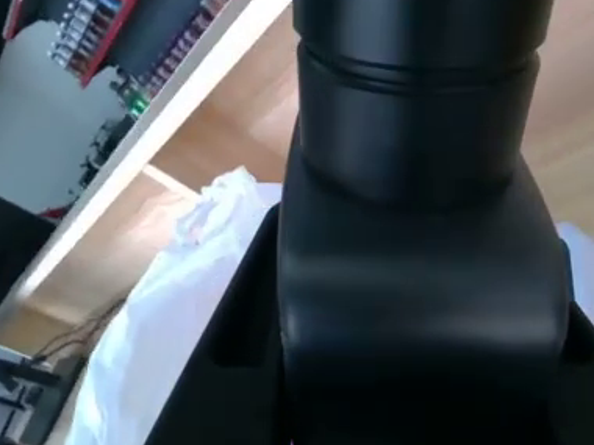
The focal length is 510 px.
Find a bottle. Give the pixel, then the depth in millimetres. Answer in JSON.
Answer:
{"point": [415, 264], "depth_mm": 62}
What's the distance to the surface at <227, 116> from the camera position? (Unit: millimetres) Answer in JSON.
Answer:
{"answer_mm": 557}
